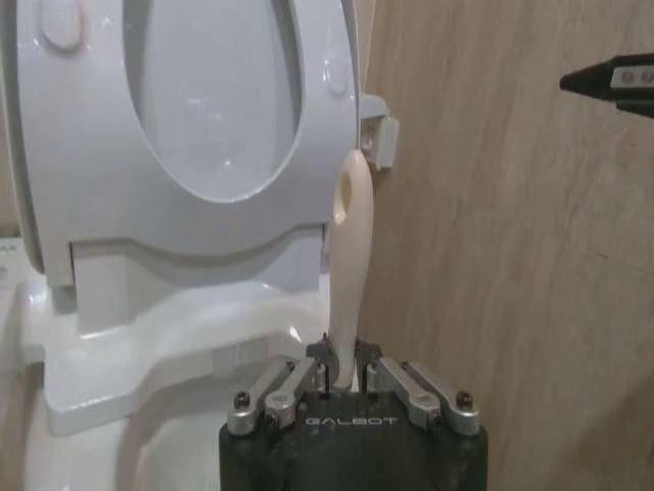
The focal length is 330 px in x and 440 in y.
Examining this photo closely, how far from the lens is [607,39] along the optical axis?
487 millimetres

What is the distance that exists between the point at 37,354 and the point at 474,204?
714 millimetres

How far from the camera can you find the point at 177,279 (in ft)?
1.444

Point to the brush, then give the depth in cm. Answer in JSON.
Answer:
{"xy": [349, 257], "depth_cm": 18.4}

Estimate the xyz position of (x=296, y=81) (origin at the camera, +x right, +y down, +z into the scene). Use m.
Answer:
(-0.048, -0.177, 0.469)

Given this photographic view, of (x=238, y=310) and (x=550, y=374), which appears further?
(x=550, y=374)

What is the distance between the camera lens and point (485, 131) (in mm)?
648

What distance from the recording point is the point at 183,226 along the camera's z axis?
40.0cm

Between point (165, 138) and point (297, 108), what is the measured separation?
0.177 m

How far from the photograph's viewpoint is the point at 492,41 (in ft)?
2.061

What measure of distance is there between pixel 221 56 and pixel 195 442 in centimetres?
39.9

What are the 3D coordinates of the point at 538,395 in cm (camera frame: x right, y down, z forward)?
(37.2, 19.7, 59.3)

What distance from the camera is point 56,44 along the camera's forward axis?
12.00 inches

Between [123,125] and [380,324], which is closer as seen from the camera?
[123,125]

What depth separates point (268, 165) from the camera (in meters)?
0.499

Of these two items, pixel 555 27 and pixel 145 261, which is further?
pixel 555 27

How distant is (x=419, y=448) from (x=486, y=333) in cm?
62.6

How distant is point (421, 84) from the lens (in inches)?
30.56
